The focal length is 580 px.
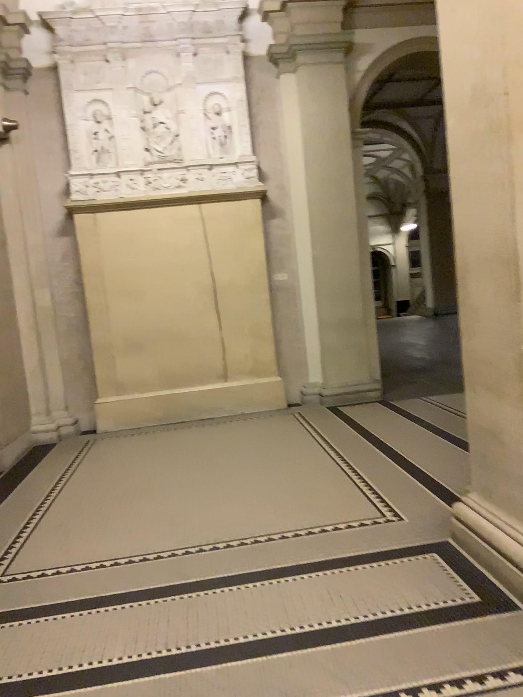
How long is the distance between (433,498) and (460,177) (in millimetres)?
2039

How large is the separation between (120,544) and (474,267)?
2523 mm

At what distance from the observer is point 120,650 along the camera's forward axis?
240cm

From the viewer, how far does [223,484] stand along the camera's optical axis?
4324 mm

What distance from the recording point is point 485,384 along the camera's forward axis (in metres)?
2.66

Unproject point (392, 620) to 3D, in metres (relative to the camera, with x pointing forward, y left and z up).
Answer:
(2.42, -0.55, -1.17)

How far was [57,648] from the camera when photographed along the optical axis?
2463 millimetres

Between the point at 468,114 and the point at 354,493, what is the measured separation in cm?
244

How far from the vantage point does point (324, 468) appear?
176 inches

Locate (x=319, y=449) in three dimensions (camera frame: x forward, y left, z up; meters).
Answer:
(4.96, -0.50, -0.93)

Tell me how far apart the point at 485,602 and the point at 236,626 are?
1.07 meters

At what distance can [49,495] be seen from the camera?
4434 mm

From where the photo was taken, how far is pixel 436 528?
326 centimetres

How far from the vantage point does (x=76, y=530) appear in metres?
3.72

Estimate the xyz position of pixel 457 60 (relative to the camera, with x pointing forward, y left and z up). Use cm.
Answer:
(259, -88, 126)

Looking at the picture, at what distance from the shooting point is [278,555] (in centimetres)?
312

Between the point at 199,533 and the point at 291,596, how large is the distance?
3.19ft

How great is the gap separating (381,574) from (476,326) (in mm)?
1270
